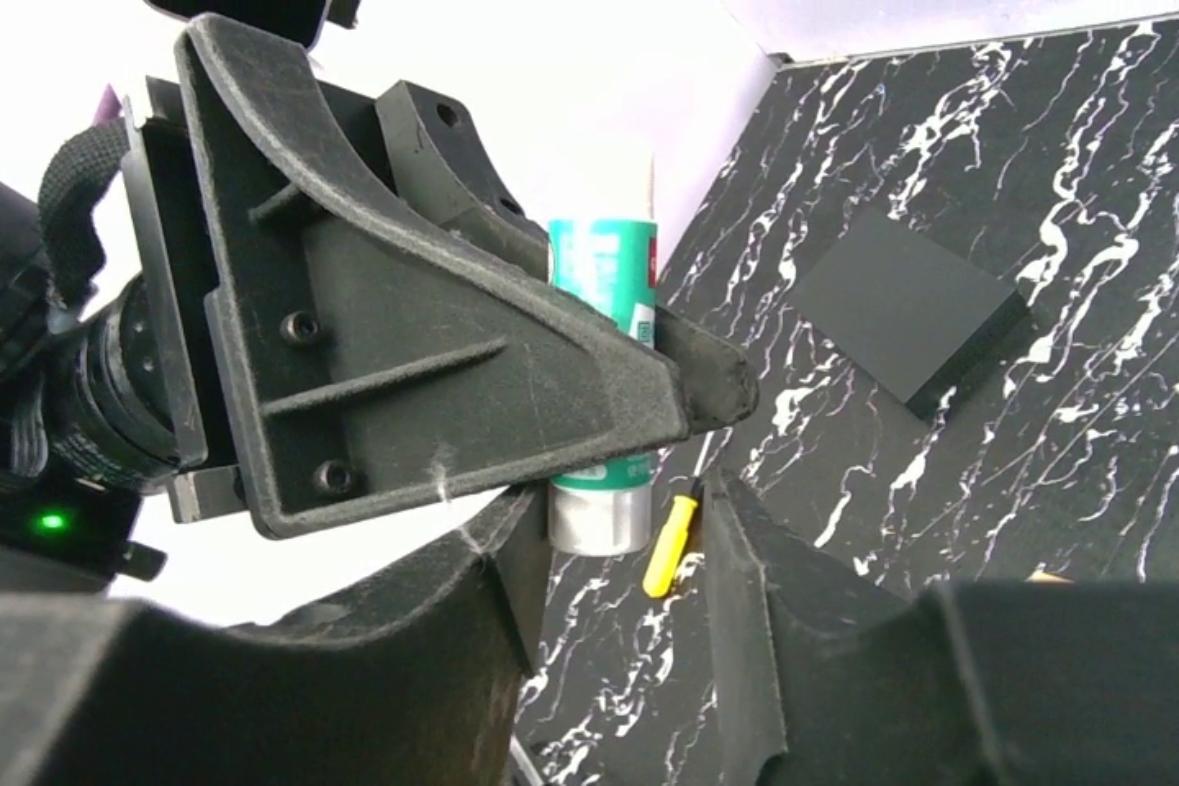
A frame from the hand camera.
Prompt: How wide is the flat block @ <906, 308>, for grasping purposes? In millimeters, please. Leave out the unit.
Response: 99

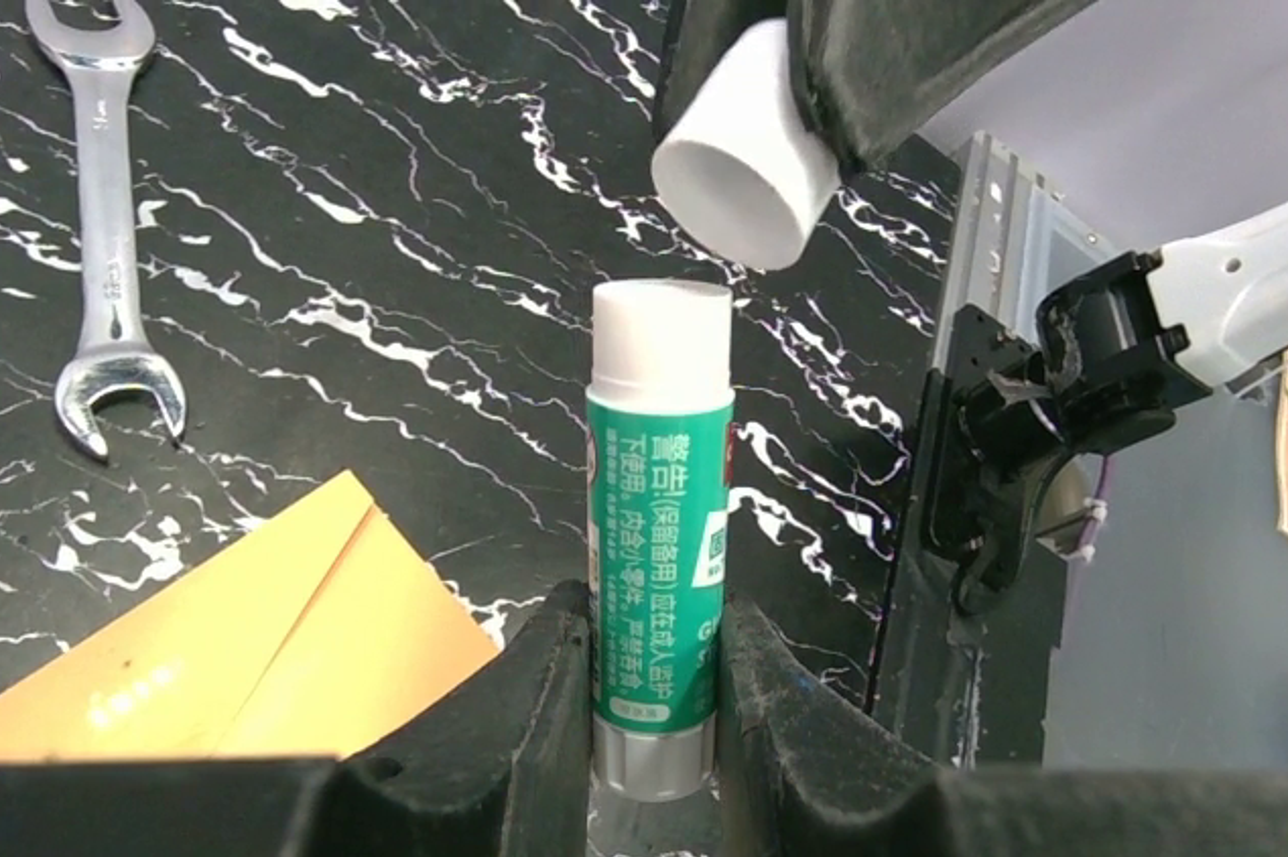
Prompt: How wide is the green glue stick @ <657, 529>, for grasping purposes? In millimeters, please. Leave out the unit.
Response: 18

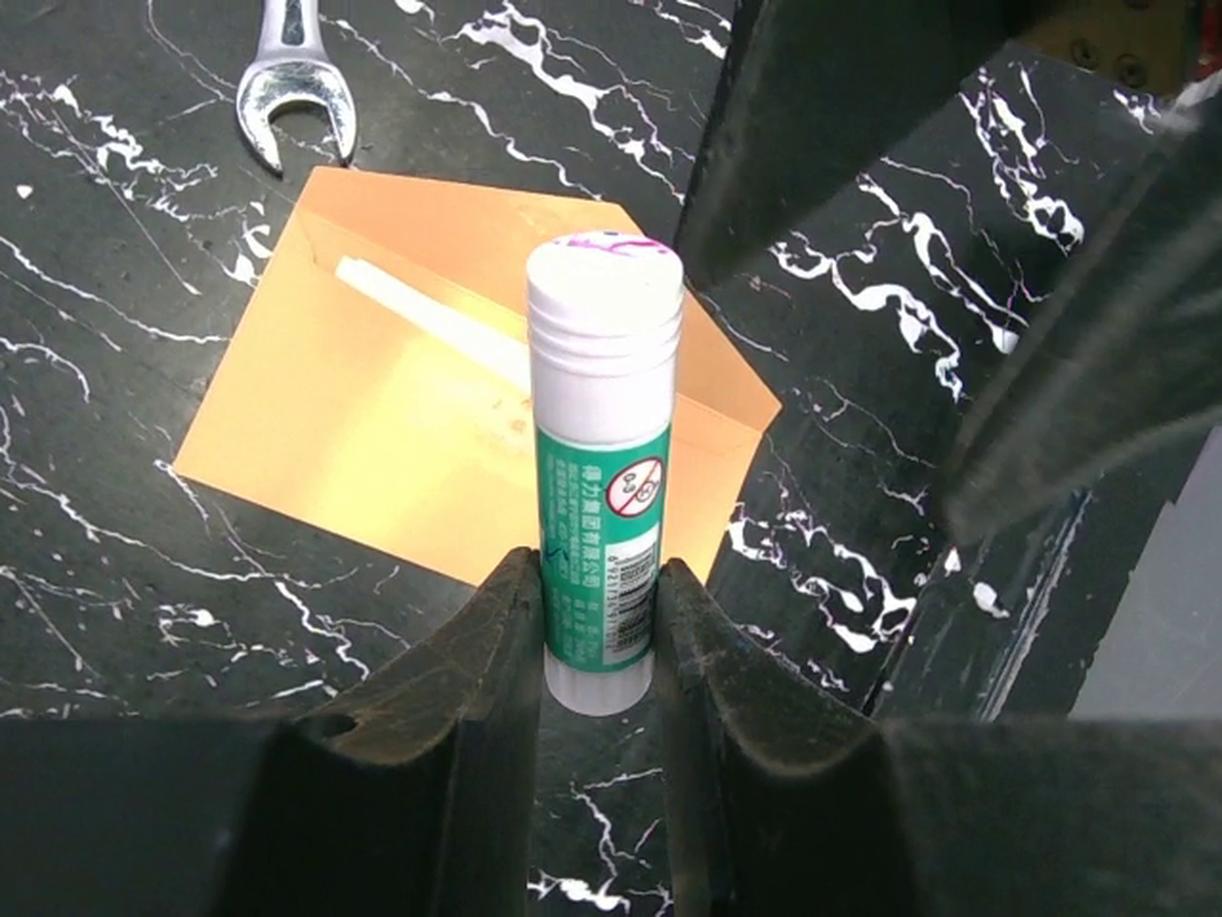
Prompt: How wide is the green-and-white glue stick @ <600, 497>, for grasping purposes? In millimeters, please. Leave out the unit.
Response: 18

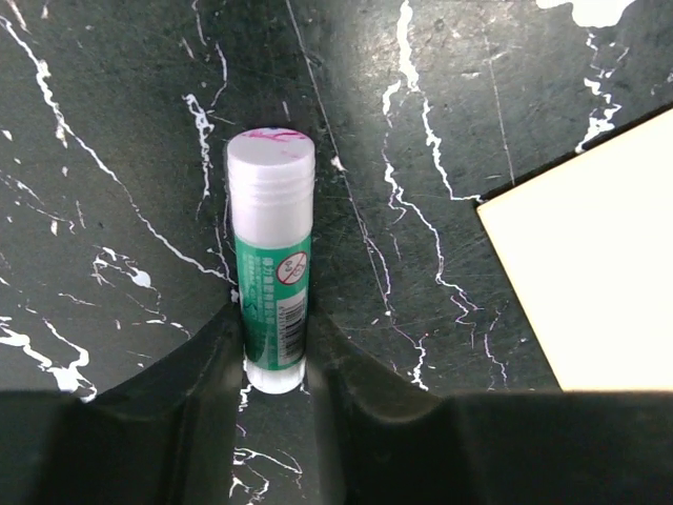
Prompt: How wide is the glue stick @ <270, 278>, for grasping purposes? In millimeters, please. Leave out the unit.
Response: 18

